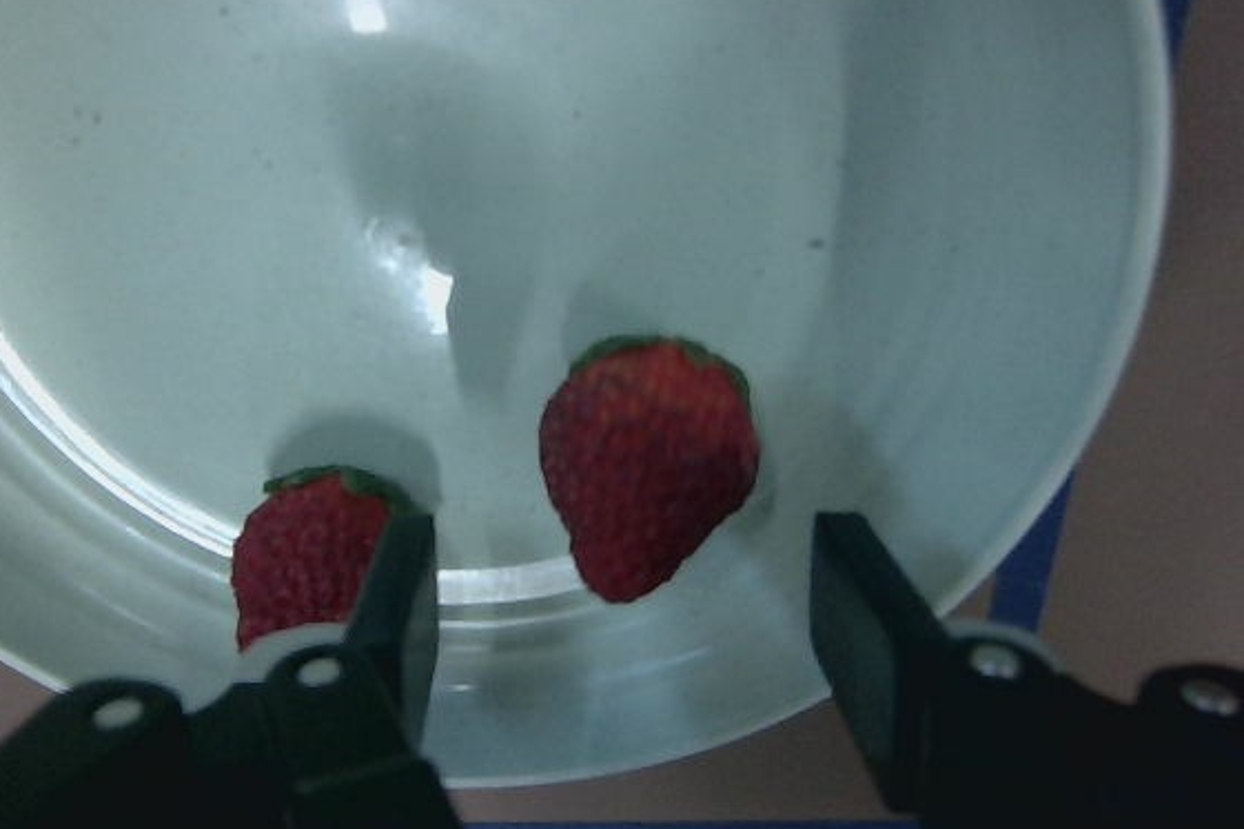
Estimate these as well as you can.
What is the direct line distance between the strawberry at (x=650, y=446) and the plate at (x=271, y=123) in millimetres? 73 millimetres.
Jaw opening for the strawberry at (x=650, y=446) in millimetres? 34 millimetres.
Estimate depth: the plate at (x=271, y=123). In millimetres, please. 148 millimetres.
